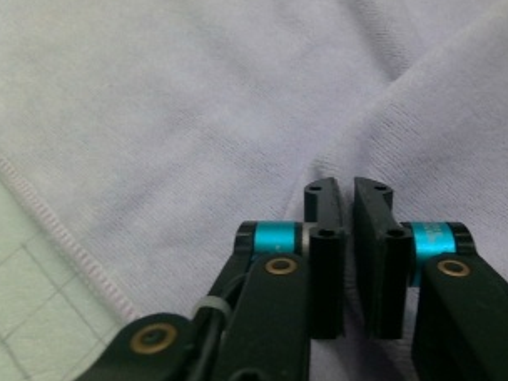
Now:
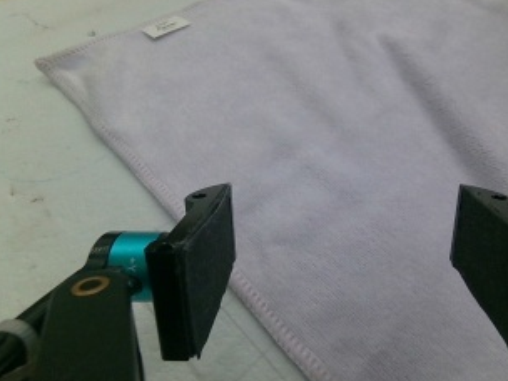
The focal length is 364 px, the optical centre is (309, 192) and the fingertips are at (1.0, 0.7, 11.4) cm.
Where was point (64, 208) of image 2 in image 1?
out of view
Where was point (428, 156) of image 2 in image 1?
[368, 100]
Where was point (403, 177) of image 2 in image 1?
[333, 134]
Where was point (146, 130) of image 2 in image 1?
[10, 113]
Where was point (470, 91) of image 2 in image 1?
[415, 5]
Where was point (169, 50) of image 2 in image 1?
[44, 4]
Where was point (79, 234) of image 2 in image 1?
out of view
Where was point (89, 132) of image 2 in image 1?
out of view
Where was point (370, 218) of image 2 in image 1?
[287, 196]
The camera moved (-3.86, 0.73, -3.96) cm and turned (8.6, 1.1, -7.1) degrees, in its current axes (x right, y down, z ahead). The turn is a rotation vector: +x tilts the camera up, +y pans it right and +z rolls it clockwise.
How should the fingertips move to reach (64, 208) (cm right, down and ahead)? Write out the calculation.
Match in image 1: out of view, so can't triangulate
Depth by eye: about 16.4 cm
Right of the camera: about -11.2 cm
Down from the camera: about 0.7 cm
Offset = (right, down, depth) - fingertips = (-11.2, 0.7, 16.4) - (1.0, 0.7, 11.4) = (-12.2, 0.0, 5.0) cm
Is that point where the fingertips would close? no
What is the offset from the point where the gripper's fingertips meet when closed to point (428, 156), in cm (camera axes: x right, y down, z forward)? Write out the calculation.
Match in image 1: (368, 100)
Lens distortion: small
Without the rotation = (368, 100) rotated by (-8.6, -1.1, 7.1) degrees = (367, 164)
Parallax in x = 367 - 428 = -61 px
Pixels from centre = 367 - 309 = 58 px
Depth = (focal length * move right - pixels from centre * move ahead) / parallax = (364 * (-3.86) - 58 * (-3.96)) / (-61) = (-1405.04 - (-229.68)) / (-61) = -1175.36 / (-61) = 19.3 cm
Right of the camera = (x - centre x) * depth / focal length = (428 - 309) * 19.3 / 364 = 6.3 cm
Down from the camera = (y - centre y) * depth / focal length = (156 - 192) * 19.3 / 364 = -1.9 cm
Offset = (right, down, depth) - fingertips = (6.3, -1.9, 19.3) - (1.0, 0.7, 11.4) = (5.3, -2.6, 7.9) cm
Is that point where the fingertips would close? no
